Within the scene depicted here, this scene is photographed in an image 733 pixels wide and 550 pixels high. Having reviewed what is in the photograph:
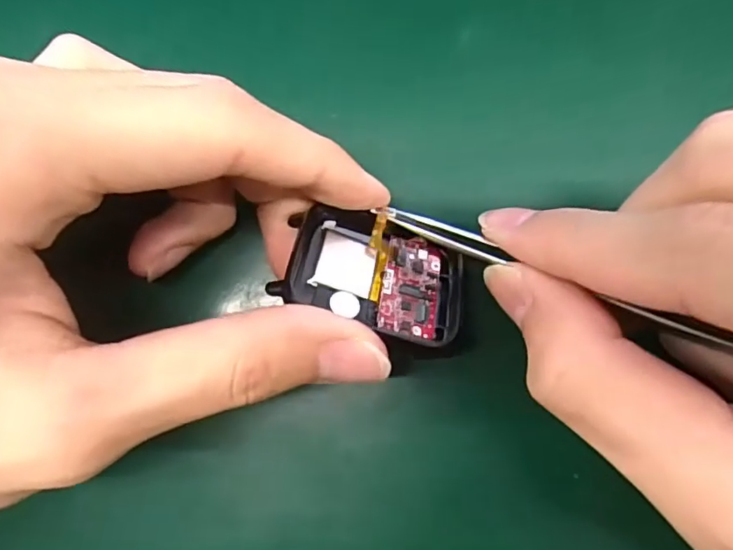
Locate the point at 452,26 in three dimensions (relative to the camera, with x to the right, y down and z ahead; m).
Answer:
(0.034, -0.098, 0.215)

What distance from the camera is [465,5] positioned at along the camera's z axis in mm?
211

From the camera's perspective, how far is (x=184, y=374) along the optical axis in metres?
0.107

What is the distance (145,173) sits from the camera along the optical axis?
0.329 feet

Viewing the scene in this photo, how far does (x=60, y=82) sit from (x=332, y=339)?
7.0cm

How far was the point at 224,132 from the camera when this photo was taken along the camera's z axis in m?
0.107

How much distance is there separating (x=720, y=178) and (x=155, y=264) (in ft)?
0.408

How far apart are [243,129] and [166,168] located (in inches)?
0.70

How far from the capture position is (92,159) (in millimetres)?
94

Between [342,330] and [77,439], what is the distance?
0.175 ft

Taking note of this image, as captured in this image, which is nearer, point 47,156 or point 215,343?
point 47,156

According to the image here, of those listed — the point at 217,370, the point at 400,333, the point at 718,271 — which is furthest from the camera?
the point at 400,333

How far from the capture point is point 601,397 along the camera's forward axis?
4.05 inches

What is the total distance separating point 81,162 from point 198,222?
0.051 meters

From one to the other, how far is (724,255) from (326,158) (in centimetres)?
8.1

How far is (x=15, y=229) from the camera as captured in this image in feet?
0.298

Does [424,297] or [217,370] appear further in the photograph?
[424,297]

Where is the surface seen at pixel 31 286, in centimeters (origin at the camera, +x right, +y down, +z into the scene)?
(-6.2, 0.2, 10.1)

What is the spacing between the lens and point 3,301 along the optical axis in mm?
98

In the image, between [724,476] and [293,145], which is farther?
[293,145]

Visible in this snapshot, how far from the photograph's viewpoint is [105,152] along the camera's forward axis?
9.5 centimetres

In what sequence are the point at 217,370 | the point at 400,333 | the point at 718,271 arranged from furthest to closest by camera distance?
the point at 400,333, the point at 217,370, the point at 718,271

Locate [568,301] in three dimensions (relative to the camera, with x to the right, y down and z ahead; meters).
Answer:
(0.041, 0.005, 0.111)
